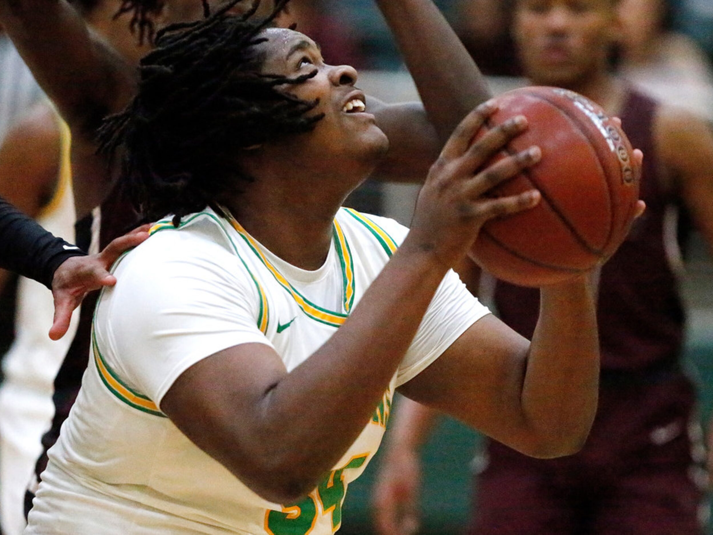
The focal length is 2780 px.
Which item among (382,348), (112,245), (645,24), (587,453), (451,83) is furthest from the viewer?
(645,24)

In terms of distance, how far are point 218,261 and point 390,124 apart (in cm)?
143

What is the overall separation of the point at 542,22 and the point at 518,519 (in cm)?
163

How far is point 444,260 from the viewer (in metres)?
4.54

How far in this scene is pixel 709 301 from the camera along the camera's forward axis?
12.0 metres

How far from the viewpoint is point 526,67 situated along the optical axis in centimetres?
917

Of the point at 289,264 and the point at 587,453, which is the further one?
the point at 587,453

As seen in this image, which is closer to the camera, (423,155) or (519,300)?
(423,155)

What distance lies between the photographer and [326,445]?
4.50 meters

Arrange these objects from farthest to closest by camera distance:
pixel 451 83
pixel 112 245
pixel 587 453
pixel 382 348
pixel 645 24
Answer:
pixel 645 24 > pixel 587 453 > pixel 451 83 > pixel 112 245 > pixel 382 348

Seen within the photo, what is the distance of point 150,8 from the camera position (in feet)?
22.5

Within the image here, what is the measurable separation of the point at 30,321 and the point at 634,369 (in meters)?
1.88

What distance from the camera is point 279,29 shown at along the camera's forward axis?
17.8 feet

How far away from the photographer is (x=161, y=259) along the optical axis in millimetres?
4969

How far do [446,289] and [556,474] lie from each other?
2.70 m

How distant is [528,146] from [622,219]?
1.12ft

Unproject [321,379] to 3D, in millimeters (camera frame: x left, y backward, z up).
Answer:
(56, -4480, -181)

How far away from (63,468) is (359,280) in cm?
73

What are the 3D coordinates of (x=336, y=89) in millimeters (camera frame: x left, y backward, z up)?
(38, -5250, 337)

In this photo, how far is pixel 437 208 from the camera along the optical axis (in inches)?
177

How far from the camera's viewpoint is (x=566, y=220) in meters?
4.74

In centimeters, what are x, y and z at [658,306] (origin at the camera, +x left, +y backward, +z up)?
(-94, -870, -12)

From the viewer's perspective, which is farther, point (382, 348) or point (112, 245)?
point (112, 245)
